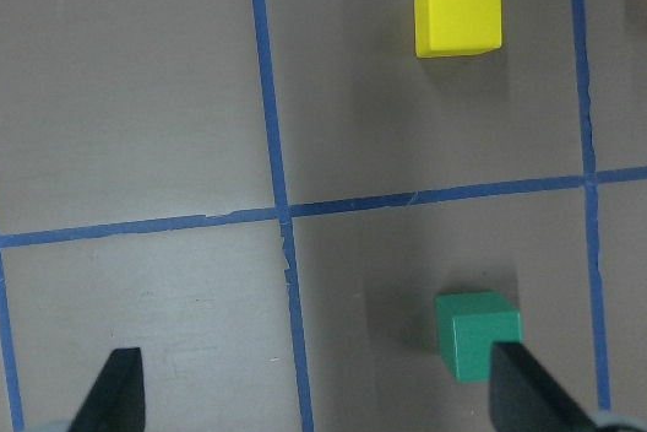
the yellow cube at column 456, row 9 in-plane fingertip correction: Right 11.5 cm and up 12.9 cm.
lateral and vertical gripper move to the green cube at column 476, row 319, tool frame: Right 13.4 cm and down 8.9 cm.
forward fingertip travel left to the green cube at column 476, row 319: 23.8 cm.
